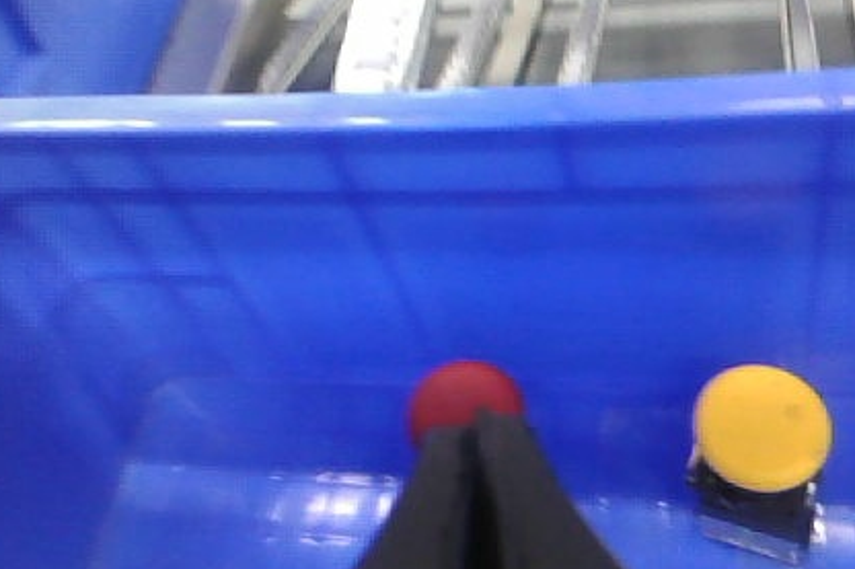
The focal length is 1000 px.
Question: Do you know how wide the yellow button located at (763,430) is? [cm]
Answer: 4 cm

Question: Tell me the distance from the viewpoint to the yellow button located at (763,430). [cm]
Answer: 28 cm

